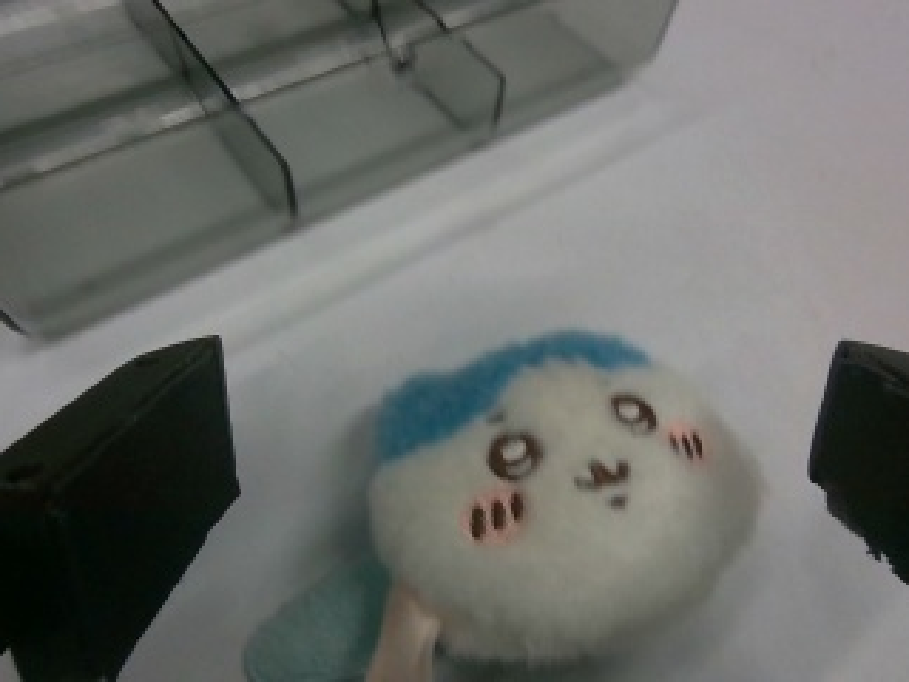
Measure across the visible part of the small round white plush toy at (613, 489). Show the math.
True span ≈ 6.3 cm
Opposite edges: (374, 523), (754, 470)
Span in the image = √((754 - 374)² + (523 - 470)²) = 384 px
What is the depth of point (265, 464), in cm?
12.3
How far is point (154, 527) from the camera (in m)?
0.070
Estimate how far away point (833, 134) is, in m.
0.191
